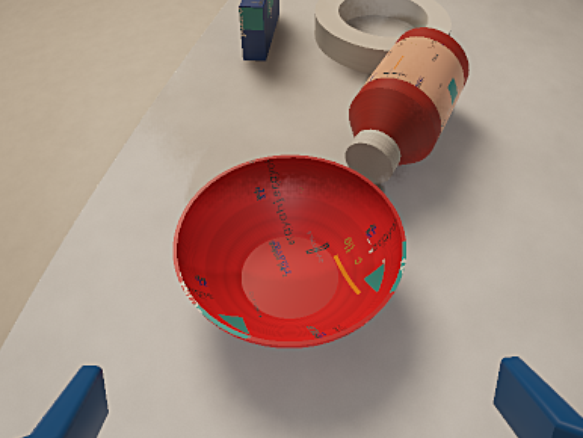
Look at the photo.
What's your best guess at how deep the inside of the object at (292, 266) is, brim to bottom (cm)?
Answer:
3 cm
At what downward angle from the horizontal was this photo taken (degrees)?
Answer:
52 deg
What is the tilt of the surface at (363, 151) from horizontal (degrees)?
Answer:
89 deg
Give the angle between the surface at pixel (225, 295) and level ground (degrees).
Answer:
40 deg
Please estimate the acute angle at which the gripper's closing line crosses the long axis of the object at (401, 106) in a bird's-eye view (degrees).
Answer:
59 deg
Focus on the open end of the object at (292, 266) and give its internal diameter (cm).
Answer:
11 cm
